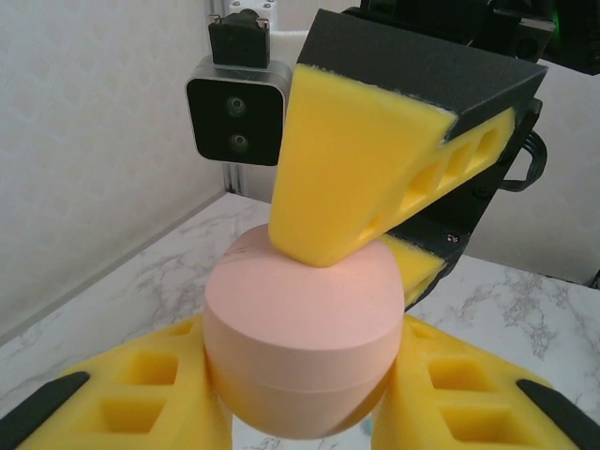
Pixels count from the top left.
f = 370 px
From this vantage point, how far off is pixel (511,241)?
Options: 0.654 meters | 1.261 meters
0.654 meters

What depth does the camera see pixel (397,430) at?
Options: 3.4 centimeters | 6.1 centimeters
6.1 centimeters

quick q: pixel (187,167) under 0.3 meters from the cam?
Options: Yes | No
No

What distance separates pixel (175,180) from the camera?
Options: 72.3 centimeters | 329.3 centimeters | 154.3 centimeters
72.3 centimeters

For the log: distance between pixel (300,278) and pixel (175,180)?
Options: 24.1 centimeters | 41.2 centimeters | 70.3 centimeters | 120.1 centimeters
70.3 centimeters

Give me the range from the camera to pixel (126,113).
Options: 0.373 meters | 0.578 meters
0.578 meters

